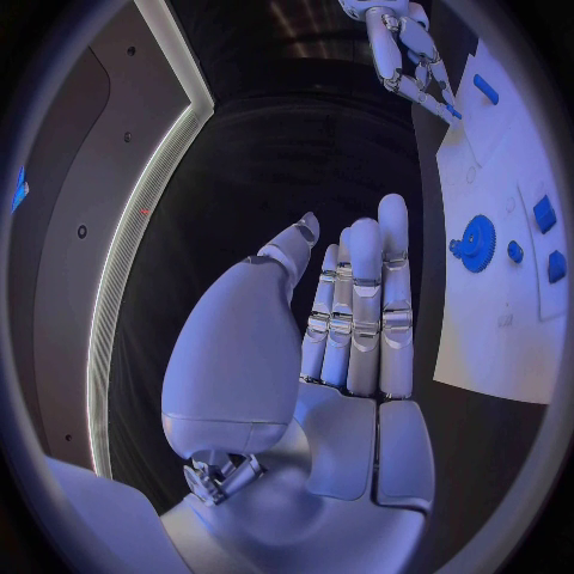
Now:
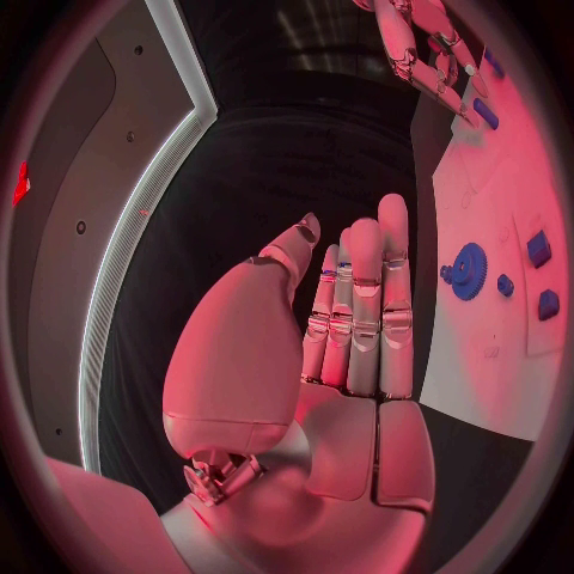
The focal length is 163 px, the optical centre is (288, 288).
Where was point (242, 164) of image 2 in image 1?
[241, 155]
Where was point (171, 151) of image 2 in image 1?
[169, 148]
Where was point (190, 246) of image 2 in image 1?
[193, 241]
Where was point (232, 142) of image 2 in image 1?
[230, 135]
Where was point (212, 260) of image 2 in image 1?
[215, 252]
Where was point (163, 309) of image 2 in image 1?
[168, 305]
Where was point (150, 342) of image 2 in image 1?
[156, 340]
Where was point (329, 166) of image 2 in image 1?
[330, 152]
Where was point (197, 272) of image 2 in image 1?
[201, 265]
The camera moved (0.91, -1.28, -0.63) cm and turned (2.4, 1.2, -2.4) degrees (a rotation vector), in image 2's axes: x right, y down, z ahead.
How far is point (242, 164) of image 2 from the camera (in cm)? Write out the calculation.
Same point in image 1: (241, 155)
Lens distortion: too large to triangulate
Estimated depth ~ 81.9 cm
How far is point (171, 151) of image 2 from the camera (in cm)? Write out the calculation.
Same point in image 1: (169, 148)
Lens distortion: too large to triangulate
Estimated depth ~ 89.7 cm
